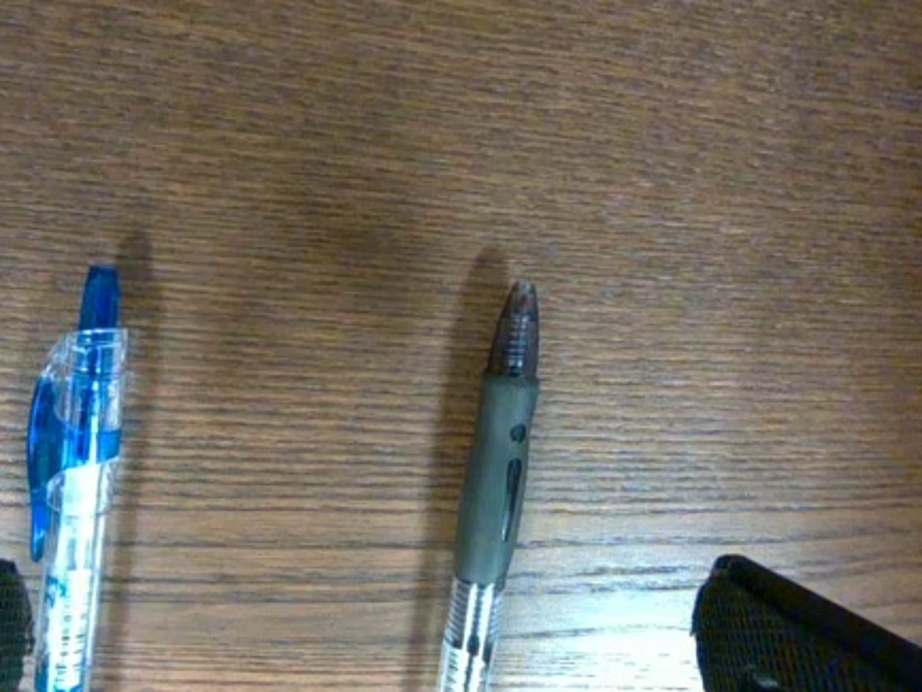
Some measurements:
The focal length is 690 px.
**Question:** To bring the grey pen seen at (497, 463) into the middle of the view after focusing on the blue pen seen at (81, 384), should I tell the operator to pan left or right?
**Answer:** right

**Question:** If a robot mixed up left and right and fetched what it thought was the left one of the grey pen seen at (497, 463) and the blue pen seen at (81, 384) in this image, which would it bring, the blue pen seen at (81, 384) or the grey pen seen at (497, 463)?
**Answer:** the grey pen

